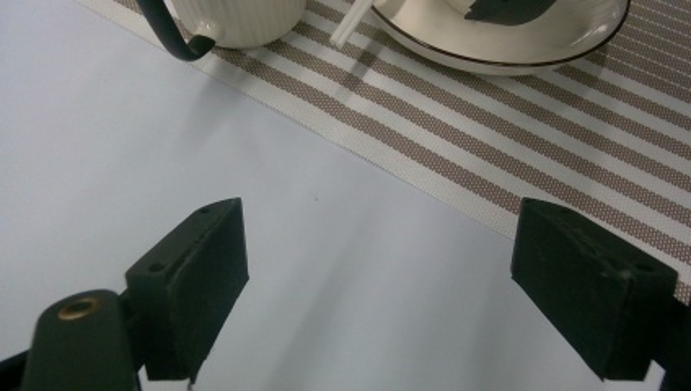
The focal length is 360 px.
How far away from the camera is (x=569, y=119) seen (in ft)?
0.722

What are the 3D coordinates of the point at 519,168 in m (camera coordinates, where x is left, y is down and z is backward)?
(-0.100, -0.016, -0.204)

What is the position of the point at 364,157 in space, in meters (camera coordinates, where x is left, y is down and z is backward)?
(-0.010, -0.022, -0.202)

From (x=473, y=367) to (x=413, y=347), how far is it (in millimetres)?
29

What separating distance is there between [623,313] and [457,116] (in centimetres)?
17.0

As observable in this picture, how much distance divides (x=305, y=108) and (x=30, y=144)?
6.13 inches

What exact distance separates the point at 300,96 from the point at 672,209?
0.732 feet

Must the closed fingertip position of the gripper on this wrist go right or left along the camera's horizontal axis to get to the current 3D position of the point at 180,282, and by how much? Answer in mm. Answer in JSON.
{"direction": "left", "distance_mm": 40}

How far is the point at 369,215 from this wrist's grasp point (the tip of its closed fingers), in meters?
0.075

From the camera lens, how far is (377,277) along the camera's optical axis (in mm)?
176

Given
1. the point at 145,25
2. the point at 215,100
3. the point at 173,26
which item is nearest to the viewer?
the point at 173,26

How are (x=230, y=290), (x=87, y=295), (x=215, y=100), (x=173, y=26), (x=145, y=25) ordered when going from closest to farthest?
(x=87, y=295), (x=230, y=290), (x=173, y=26), (x=215, y=100), (x=145, y=25)

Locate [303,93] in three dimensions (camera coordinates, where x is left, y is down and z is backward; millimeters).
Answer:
(26, -63, -217)

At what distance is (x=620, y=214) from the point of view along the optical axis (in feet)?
0.641

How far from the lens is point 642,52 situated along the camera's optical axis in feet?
0.810

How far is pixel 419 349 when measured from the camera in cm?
16.4

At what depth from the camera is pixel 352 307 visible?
17.0 cm

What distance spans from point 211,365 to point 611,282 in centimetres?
15.5

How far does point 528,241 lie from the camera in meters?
0.088

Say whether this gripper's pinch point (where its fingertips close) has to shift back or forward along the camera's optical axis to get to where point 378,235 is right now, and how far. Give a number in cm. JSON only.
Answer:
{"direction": "forward", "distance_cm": 7.1}

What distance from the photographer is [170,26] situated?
0.543 feet

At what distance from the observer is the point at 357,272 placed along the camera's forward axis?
176mm

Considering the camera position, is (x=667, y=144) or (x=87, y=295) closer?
(x=87, y=295)

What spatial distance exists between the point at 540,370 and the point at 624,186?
0.390 feet

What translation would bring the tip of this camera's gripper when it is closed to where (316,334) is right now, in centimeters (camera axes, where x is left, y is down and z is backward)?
(2.3, 5.7, -5.1)

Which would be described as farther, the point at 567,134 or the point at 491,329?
the point at 567,134
